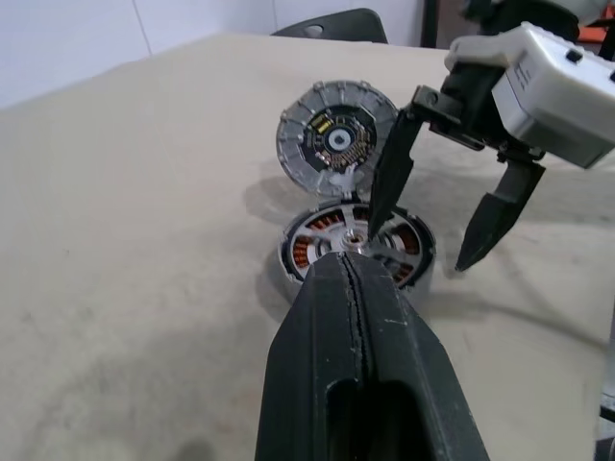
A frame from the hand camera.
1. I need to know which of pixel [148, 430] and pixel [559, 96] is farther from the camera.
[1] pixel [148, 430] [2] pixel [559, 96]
[1]
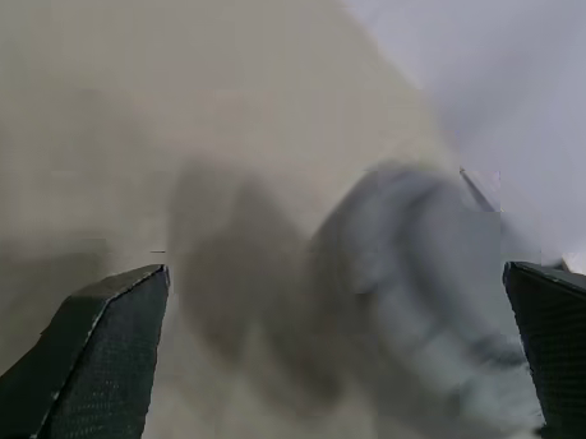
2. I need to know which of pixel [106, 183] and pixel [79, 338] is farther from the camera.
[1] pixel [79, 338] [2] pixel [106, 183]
[2]
